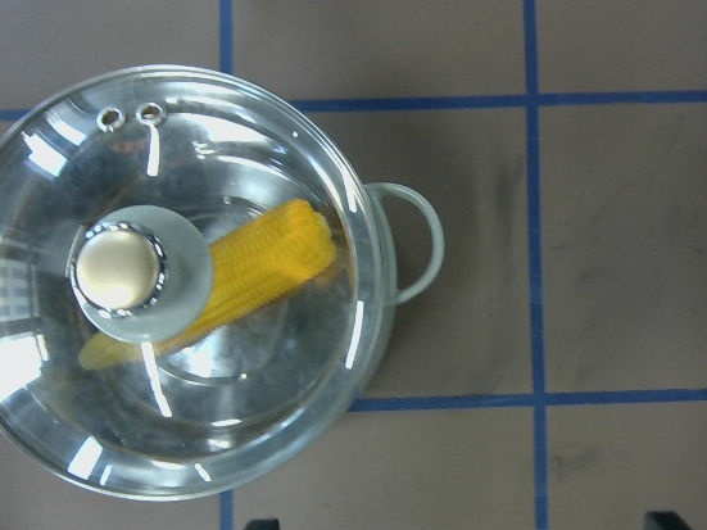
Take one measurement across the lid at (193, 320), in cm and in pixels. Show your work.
Physical size ≈ 23.3 cm
Opposite edges: (193, 68), (193, 495)
Size in the image = 495 - 68 = 427 px
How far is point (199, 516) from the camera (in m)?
0.453
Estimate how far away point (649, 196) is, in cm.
46.4
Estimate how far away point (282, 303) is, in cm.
40.6
